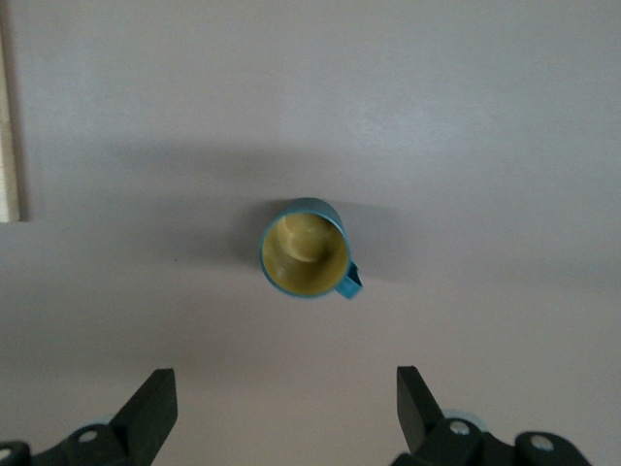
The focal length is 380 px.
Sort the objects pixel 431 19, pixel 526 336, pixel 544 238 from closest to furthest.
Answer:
pixel 431 19, pixel 544 238, pixel 526 336

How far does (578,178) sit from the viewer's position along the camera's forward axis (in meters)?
0.400

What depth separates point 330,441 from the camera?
49.6 centimetres

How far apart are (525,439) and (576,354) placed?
448 millimetres

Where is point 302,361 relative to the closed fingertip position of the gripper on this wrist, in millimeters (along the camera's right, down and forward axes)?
(-3, 99, 306)

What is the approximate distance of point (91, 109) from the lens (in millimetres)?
408

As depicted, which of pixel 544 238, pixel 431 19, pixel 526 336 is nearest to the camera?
pixel 431 19

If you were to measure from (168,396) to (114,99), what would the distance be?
1.222 feet

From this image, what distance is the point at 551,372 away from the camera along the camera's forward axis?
17.97 inches

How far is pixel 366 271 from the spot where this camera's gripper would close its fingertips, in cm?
28.4

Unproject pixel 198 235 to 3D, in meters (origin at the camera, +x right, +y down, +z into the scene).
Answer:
(-0.133, 0.001, 0.437)

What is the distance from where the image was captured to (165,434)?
0.138m

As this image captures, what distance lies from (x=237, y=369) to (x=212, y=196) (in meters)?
0.221

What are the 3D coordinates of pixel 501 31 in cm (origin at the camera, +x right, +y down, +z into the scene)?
(18.8, -20.2, 37.0)

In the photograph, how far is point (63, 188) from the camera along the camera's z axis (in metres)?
0.431

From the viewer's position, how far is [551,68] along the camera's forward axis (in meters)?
0.376

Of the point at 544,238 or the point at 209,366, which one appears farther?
the point at 209,366

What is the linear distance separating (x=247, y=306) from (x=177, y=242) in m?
0.113

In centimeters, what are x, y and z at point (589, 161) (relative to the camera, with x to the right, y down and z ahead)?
(29.4, -7.8, 39.5)

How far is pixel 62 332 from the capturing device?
1.565 ft

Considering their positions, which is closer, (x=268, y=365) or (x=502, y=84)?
(x=502, y=84)

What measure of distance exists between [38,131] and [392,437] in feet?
1.859

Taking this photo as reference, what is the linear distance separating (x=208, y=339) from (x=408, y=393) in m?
0.384

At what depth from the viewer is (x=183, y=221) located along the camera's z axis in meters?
0.434

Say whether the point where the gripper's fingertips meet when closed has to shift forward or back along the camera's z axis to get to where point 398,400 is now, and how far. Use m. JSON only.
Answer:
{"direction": "back", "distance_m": 0.019}

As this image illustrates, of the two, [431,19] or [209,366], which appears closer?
[431,19]

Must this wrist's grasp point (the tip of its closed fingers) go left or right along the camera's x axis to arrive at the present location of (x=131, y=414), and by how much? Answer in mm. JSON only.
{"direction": "left", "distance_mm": 45}
